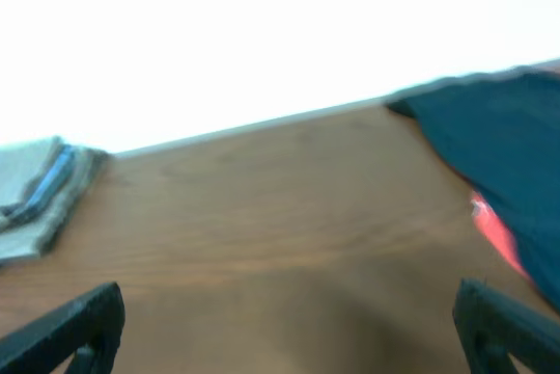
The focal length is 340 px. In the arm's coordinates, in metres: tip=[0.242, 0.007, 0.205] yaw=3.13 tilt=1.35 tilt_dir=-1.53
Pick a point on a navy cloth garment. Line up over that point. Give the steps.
Navy cloth garment: pixel (523, 130)
Spot straight below the gripper: below the image
Offset right in the image ≈ 0.252 m
Offset up in the image ≈ 0.313 m
Image right, in the arm's axes = (cos(yaw), sin(yaw)) = (cos(3.13), sin(3.13)) = (-1.000, 0.012)
Image up, in the arm's axes = (-sin(yaw), cos(yaw)) = (-0.012, -1.000)
Move = offset right × image right + offset up × image up = 0.252 × (-1.000, 0.012) + 0.313 × (-0.012, -1.000) = (-0.256, -0.310) m
Target = tip + move = (0.242, 0.007) + (-0.256, -0.310) = (-0.014, -0.303) m
Distance to move = √((-0.256)² + (-0.310)²) = 0.402 m
Already lined up (within 0.02 m)? 0.402 ≥ 0.02, so no
